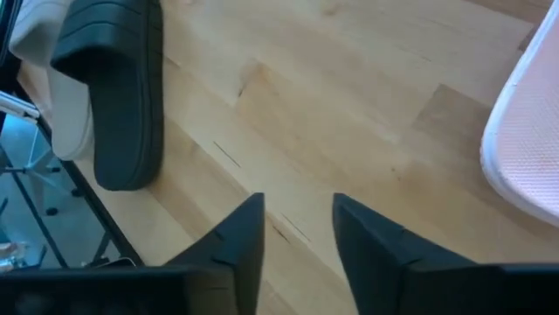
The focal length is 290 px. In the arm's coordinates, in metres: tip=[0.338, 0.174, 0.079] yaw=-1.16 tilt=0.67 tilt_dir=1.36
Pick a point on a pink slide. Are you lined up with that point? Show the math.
Pink slide: at (521, 135)
Going straight down, the gripper lands at: (367, 188)
Gap right in the picture ~ 0.073 m
Gap up in the picture ~ 0.029 m
Picture right, in the arm's axes = (cos(yaw), sin(yaw)) = (cos(-1.16), sin(-1.16)) = (0.399, -0.917)
Picture up, in the arm's axes = (-sin(yaw), cos(yaw)) = (0.917, 0.399)
Move = gap right * picture right + gap up * picture up = 0.073 * (0.399, -0.917) + 0.029 * (0.917, 0.399) = (0.056, -0.055) m
New position = tip + move = (0.338, 0.174) + (0.056, -0.055) = (0.394, 0.119) m
Distance to move = sqrt(0.056**2 + (-0.055)**2) = 0.078 m
Lined up (within 0.02 m)? 0.078 >= 0.02, so no
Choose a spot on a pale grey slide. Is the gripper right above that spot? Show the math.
Pale grey slide: at (41, 16)
Going straight down, the gripper lands at: (367, 188)
Gap right in the picture ~ -0.322 m
Gap up in the picture ~ 0.169 m
Picture right, in the arm's axes = (cos(yaw), sin(yaw)) = (cos(-1.16), sin(-1.16)) = (0.399, -0.917)
Picture up, in the arm's axes = (-sin(yaw), cos(yaw)) = (0.917, 0.399)
Move = gap right * picture right + gap up * picture up = -0.322 * (0.399, -0.917) + 0.169 * (0.917, 0.399) = (0.026, 0.363) m
New position = tip + move = (0.338, 0.174) + (0.026, 0.363) = (0.364, 0.537) m
Distance to move = sqrt(0.026**2 + 0.363**2) = 0.364 m
Lined up (within 0.02 m)? 0.364 >= 0.02, so no
